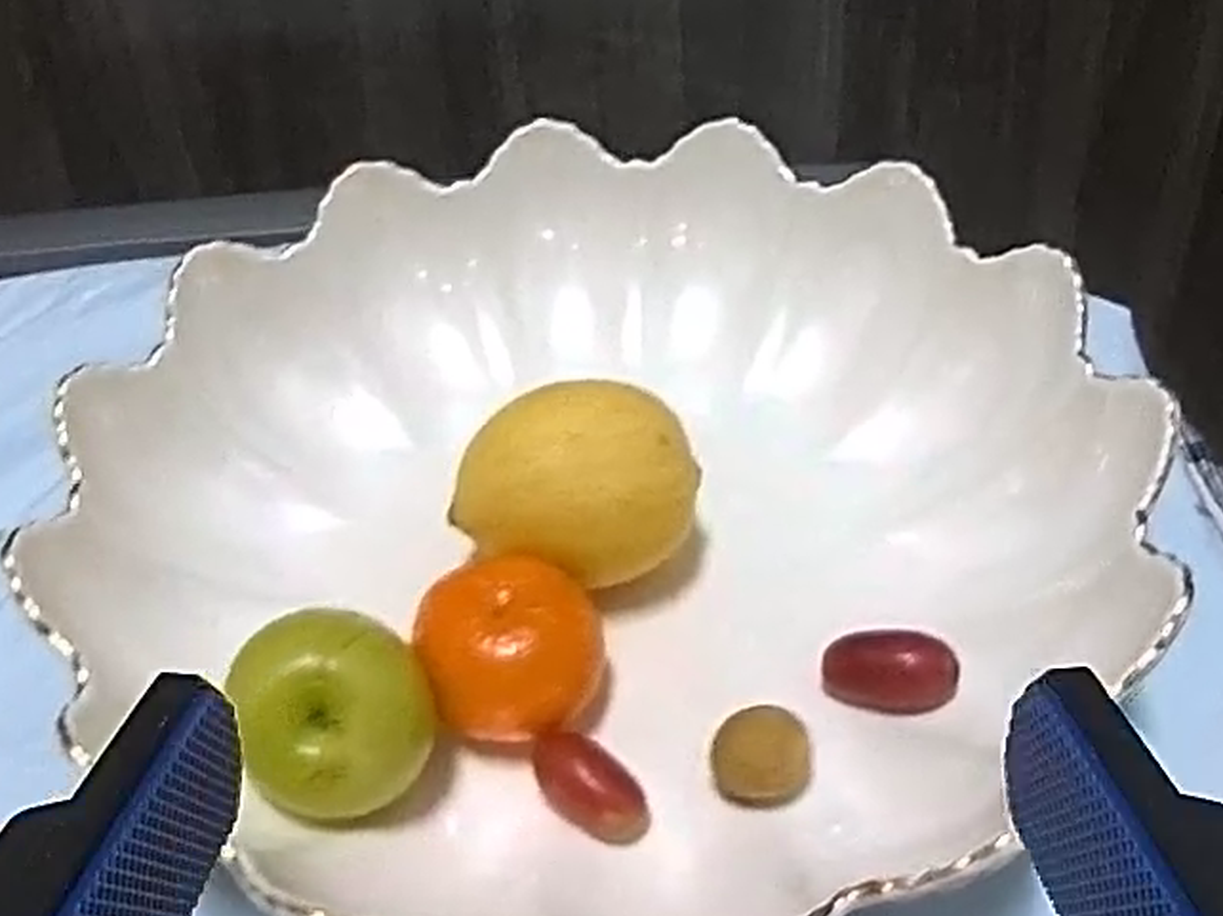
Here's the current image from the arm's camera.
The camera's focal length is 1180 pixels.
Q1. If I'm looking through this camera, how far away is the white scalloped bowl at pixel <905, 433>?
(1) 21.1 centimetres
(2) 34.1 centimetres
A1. 2

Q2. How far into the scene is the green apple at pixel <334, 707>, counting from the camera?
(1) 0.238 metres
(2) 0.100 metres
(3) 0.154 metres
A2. 1

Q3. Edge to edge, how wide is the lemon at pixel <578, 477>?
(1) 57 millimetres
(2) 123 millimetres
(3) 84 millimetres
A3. 1

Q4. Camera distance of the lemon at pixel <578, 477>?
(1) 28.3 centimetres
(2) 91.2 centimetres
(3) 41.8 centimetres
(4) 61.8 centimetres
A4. 1

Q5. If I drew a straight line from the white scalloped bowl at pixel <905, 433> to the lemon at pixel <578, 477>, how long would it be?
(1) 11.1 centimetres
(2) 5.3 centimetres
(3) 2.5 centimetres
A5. 1

